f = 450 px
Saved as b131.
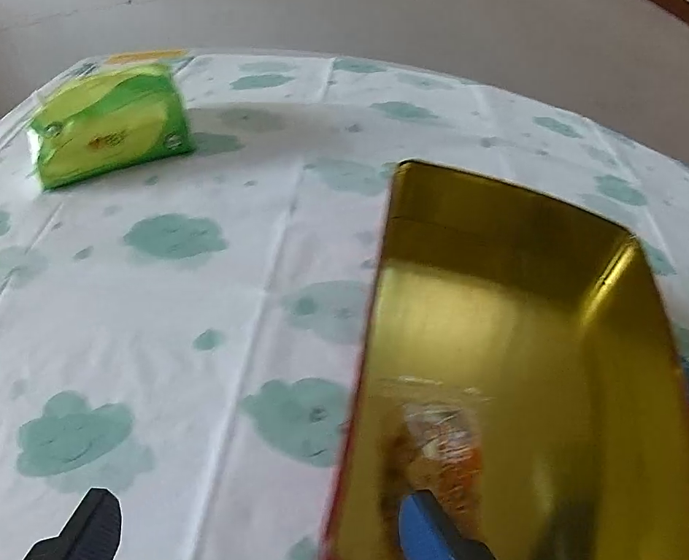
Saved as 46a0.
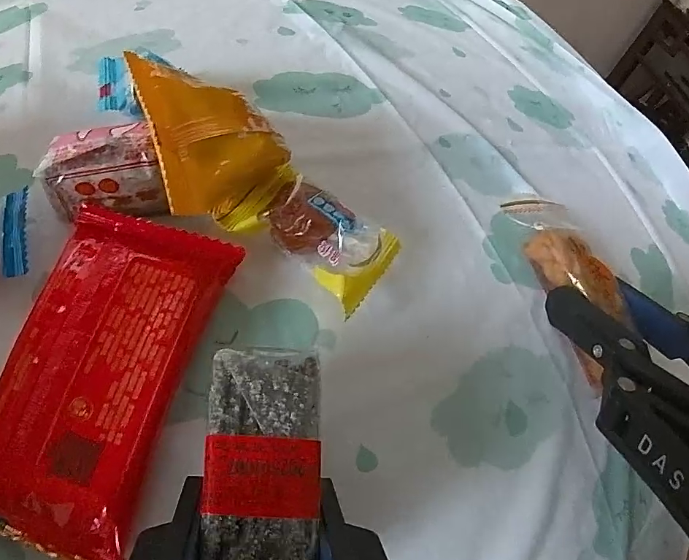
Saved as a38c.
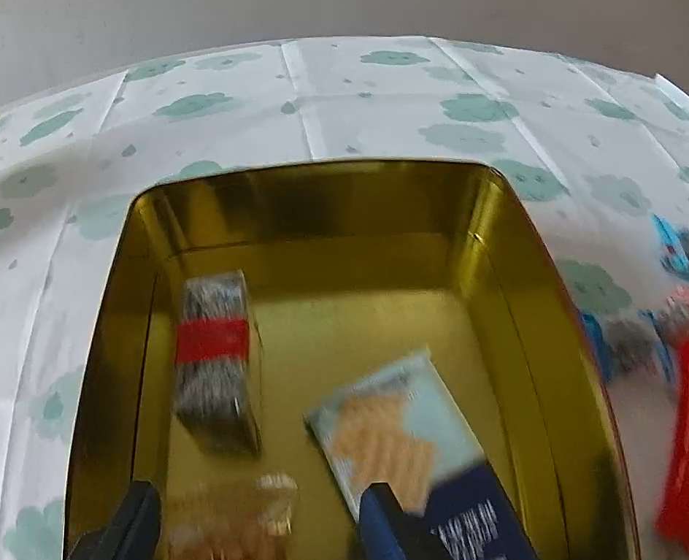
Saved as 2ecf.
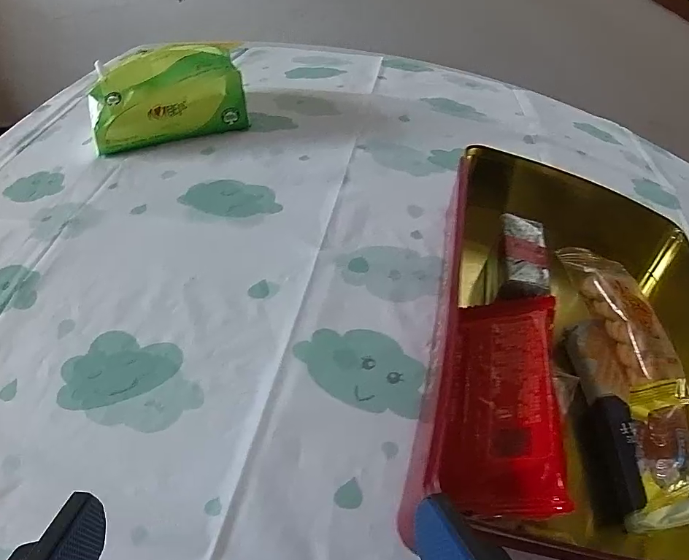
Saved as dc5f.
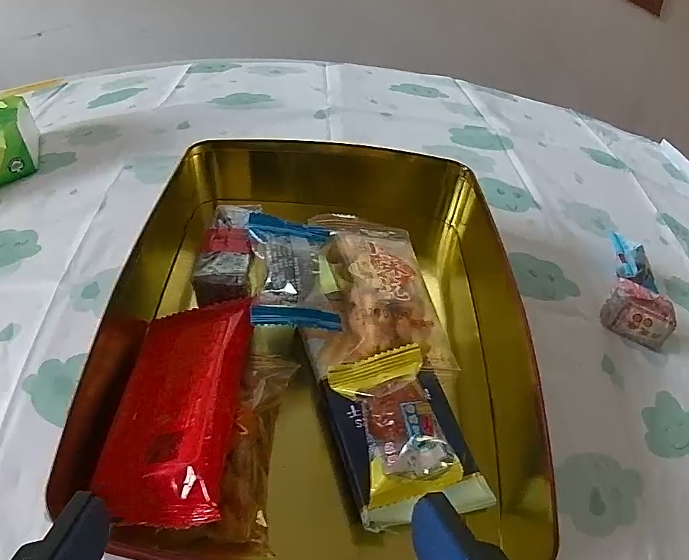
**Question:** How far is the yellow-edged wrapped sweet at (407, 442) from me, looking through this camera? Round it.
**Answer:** 16cm

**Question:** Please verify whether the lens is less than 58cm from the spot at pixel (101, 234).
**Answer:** yes

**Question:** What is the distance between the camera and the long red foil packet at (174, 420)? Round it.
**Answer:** 15cm

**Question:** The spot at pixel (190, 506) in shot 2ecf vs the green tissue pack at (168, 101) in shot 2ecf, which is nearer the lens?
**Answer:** the spot at pixel (190, 506) in shot 2ecf

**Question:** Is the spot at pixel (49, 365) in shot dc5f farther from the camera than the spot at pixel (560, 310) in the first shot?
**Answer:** no

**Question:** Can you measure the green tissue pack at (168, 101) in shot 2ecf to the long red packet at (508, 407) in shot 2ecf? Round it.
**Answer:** 33cm

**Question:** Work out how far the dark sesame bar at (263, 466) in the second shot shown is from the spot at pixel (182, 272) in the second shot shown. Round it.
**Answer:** 7cm

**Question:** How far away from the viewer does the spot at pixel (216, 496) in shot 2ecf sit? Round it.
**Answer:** 16cm

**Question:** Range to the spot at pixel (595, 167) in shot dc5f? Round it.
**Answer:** 43cm

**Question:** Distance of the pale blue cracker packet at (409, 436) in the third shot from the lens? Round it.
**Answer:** 15cm

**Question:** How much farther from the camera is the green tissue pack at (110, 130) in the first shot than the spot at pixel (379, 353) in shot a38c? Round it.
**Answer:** 11cm

